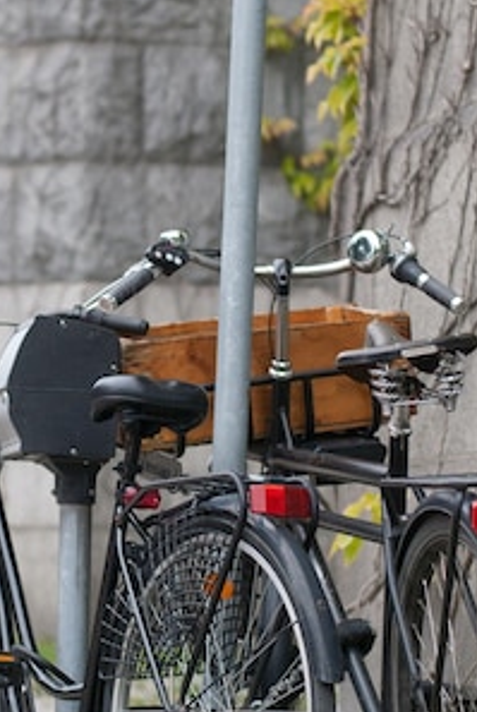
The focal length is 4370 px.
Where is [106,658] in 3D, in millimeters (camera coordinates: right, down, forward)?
(-268, 613, 8871)

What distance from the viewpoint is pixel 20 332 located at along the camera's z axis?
9.55 m

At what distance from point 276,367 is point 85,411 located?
2.35 feet

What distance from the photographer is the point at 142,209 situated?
855 inches

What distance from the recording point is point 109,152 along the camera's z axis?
2174cm

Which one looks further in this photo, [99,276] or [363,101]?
[99,276]

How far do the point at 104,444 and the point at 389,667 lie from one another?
1.67 metres

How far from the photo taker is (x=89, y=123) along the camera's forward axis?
2171cm

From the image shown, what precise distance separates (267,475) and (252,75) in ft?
3.26

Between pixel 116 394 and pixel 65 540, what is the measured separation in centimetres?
139

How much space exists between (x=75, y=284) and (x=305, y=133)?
142 cm

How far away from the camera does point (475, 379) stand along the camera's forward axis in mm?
11743

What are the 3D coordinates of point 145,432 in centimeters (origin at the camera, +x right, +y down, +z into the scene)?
(-19, 16, 901)

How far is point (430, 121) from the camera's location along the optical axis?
12671mm

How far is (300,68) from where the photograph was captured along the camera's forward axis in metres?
22.1

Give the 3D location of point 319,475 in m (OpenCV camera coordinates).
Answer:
(0.17, 0.25, 8.95)

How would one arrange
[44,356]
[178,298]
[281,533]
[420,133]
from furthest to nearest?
[178,298], [420,133], [44,356], [281,533]

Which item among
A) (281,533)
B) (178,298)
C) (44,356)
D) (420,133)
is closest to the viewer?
(281,533)

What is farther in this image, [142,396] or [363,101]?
[363,101]

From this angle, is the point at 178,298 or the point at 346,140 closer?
the point at 346,140

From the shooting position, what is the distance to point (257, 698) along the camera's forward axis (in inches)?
324

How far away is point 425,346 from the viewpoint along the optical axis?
26.6 feet

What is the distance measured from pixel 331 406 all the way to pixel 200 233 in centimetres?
1243
